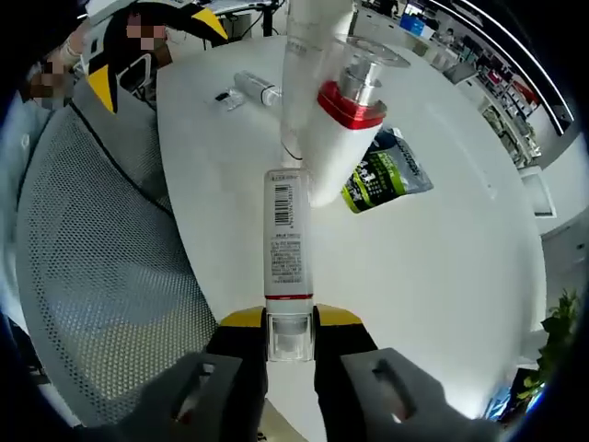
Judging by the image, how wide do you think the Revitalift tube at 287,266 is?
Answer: About 1.0 inches
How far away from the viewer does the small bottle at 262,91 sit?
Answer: About 9.4 inches
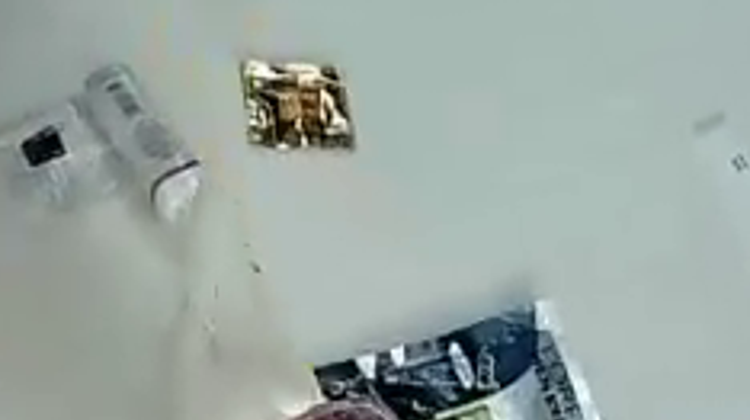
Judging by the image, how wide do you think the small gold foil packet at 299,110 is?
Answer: About 2.4 inches
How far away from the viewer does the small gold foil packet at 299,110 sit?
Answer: About 16.0 inches
